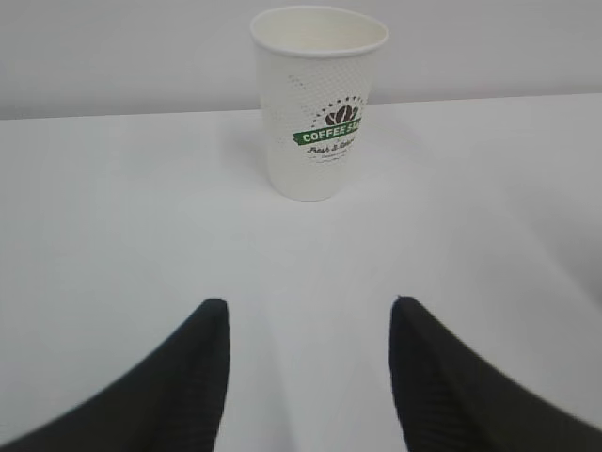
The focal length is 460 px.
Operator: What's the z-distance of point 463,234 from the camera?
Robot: about 0.325 m
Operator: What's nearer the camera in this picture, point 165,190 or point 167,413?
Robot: point 167,413
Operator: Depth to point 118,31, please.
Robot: about 0.393 m
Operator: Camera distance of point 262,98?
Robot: about 0.302 m
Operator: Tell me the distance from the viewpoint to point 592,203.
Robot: about 0.364 m
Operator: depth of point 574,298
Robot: about 0.285 m
